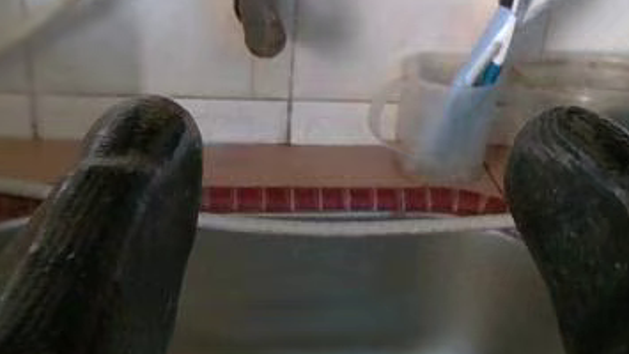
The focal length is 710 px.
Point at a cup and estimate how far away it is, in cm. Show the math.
Pixel: (445, 121)
Endpoints: (419, 175), (443, 54)
Span in the image = sqrt((443 - 419)^2 + (175 - 54)^2) = 123 px
Physical span ≈ 8.9 cm
Depth = focal length * physical span / span in the image = 710 * 8.9 / 123 = 51.4 cm
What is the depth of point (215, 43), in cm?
51.1
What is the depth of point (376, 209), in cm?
48.0
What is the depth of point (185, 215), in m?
0.094
